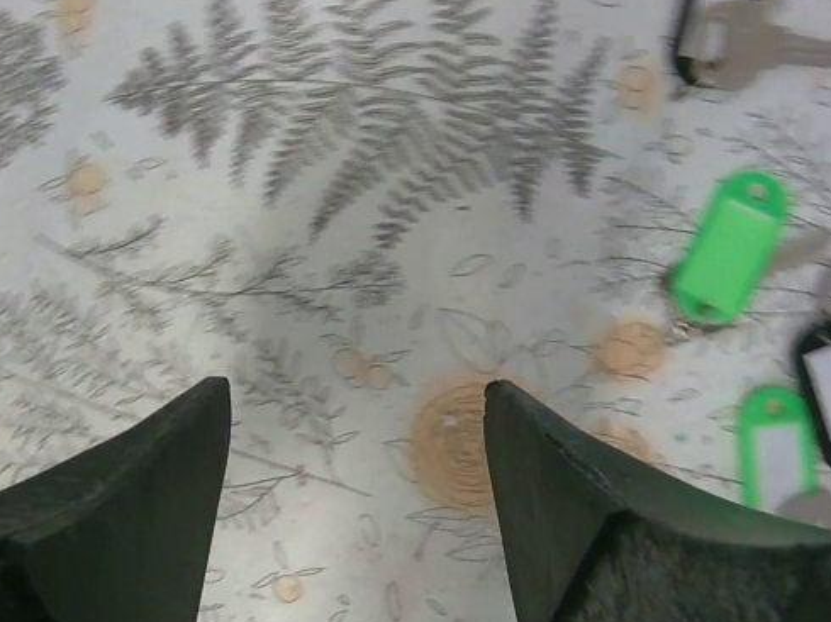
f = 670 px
Sorting the image centre and the green-tagged key at (728, 248) by x descending, which comes first, the object or the centre?
Answer: the object
Relative to the black-tagged key at (718, 2), is a leftward gripper move in the camera view a move toward or away from it?
Answer: away from
With the camera turning leftward, would whatever is at the centre of the current view leave the shot earlier or later than the green-tagged key at (728, 248)?
Answer: later
Calling sorted(objects, key=lambda o: o.y) on pixel coordinates with y pointing down, which is first, the green-tagged key at (728, 248) or the black-tagged key at (718, 2)?
Answer: the black-tagged key
